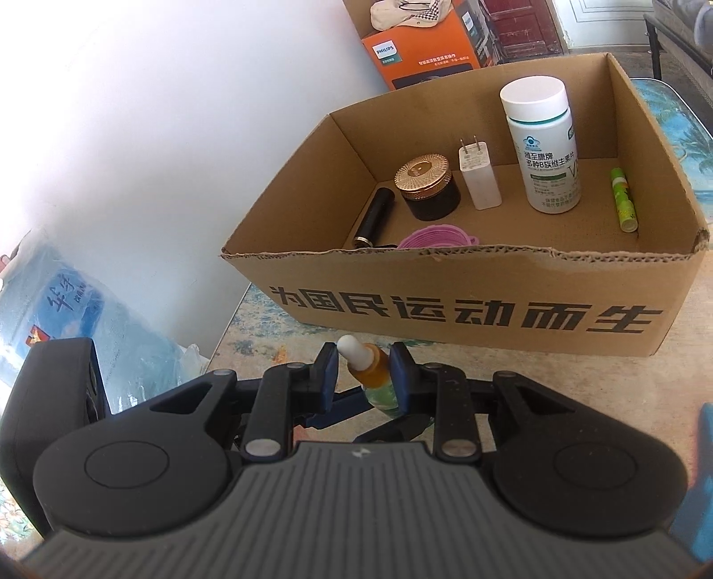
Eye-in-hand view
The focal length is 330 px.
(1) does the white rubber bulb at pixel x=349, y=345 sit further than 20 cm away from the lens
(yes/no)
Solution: No.
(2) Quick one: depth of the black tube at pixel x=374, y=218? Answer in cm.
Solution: 34.5 cm.
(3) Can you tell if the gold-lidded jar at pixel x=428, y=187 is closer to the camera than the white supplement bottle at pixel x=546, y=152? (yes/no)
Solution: No.
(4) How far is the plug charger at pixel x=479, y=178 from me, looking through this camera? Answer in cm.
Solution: 27.3 cm.
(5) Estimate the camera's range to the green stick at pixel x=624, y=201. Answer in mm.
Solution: 201 mm.
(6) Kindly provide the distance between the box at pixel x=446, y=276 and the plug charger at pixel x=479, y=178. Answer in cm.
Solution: 15.7 cm.
